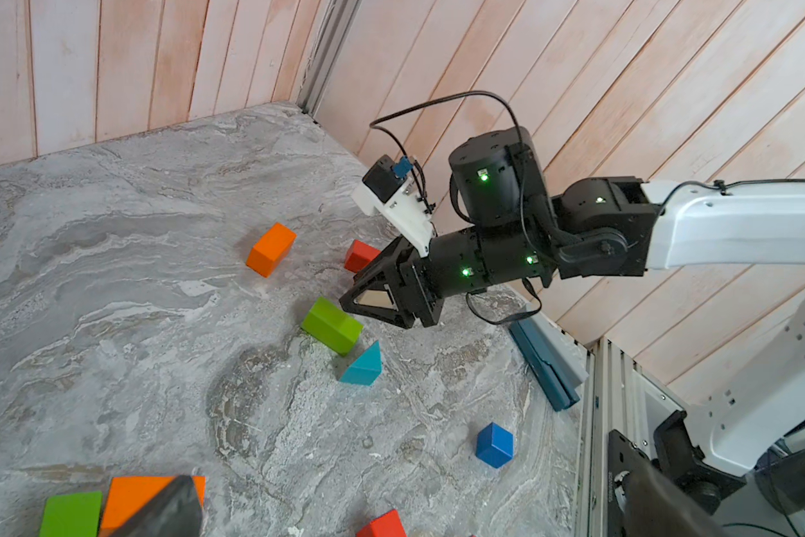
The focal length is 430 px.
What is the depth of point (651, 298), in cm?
75.7
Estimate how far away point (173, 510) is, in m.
0.084
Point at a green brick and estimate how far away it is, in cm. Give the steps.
Location: (327, 322)
Endpoints: (309, 310), (356, 342)
Apparent size = sqrt((356 - 309)^2 + (342 - 310)^2) = 57 px
Physical size ≈ 6.0 cm
Distance = focal length * physical size / apparent size = 430 * 6.0 / 57 = 45.3 cm
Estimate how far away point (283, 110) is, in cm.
75.6
